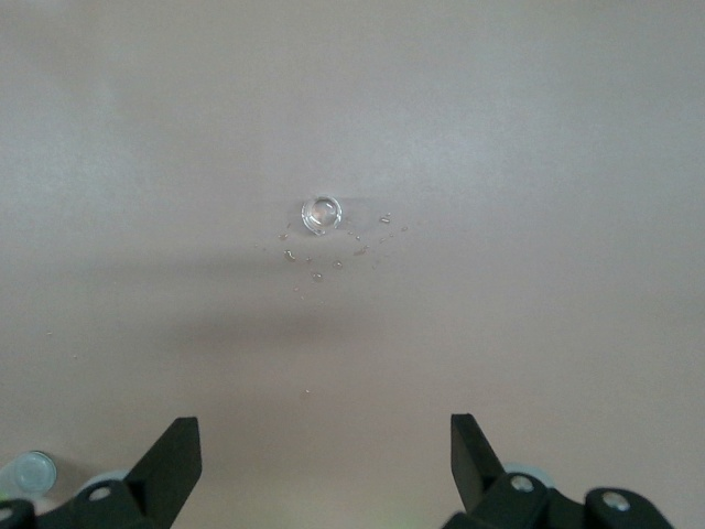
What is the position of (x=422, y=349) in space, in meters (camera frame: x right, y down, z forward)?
(0.101, 0.126, 0.641)

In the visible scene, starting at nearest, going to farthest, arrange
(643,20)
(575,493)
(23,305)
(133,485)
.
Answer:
(133,485) < (643,20) < (23,305) < (575,493)

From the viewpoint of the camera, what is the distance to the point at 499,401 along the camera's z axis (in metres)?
0.654

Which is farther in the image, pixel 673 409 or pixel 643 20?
pixel 673 409

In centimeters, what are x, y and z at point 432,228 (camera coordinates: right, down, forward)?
(11.1, -5.4, 61.3)

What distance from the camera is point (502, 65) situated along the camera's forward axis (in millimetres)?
578

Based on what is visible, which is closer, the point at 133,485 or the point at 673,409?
the point at 133,485

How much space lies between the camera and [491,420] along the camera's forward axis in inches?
25.93

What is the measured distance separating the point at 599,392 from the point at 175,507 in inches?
27.06

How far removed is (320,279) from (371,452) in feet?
0.943

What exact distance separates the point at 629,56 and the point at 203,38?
0.581 meters

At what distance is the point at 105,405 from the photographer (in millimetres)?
657

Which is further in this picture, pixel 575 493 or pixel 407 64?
pixel 575 493

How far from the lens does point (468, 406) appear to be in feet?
2.149

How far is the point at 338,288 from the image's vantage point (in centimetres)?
62.6

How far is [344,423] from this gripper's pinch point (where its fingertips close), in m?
0.530

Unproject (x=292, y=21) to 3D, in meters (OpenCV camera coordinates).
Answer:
(-0.084, -0.329, 0.568)

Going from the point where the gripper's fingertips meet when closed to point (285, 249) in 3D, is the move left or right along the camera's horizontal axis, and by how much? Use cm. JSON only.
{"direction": "left", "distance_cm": 8.9}

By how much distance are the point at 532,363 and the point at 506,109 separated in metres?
0.373

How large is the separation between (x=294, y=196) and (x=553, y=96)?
385 mm

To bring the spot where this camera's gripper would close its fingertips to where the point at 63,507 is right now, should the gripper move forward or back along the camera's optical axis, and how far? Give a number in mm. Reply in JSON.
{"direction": "back", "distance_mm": 62}

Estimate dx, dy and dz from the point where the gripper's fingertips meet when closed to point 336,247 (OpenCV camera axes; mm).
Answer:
(-16, -87, 453)

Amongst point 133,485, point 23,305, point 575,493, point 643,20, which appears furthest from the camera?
point 575,493

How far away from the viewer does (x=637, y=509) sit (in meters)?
0.093

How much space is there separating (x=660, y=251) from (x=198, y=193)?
26.52 inches

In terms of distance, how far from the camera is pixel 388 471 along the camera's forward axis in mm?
673

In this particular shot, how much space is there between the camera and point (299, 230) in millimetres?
613
